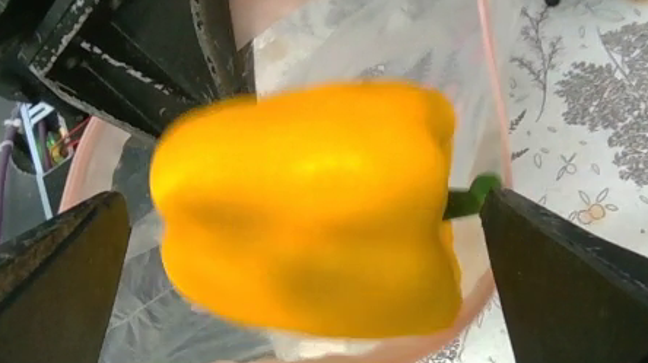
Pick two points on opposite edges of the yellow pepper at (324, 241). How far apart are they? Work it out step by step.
Real size ≈ 6.2 cm
Opposite edges: (324, 85), (324, 336)
Size in the image = 336 − 85 = 251 px
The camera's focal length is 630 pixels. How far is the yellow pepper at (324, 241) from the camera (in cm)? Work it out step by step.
Depth = focal length × real size ÷ size in the image = 630 × 6.2 ÷ 251 = 15.6 cm
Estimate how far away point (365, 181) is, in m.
0.14
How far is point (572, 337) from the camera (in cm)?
9.9
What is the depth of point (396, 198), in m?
0.14
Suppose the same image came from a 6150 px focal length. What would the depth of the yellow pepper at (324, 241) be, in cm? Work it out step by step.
Depth = focal length × real size ÷ size in the image = 6150 × 6.2 ÷ 251 = 151.9 cm
